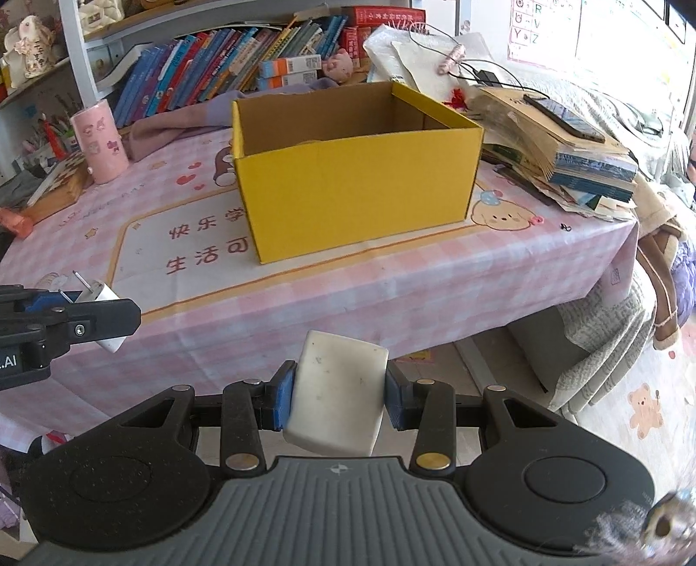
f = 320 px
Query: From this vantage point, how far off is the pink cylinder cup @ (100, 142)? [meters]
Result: 0.436 meters
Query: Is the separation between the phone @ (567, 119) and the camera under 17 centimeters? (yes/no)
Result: No
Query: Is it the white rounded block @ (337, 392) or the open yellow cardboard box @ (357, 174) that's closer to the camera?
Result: The white rounded block
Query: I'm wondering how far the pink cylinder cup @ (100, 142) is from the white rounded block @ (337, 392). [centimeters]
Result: 62.2 centimeters
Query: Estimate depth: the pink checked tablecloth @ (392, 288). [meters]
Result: 0.303 meters
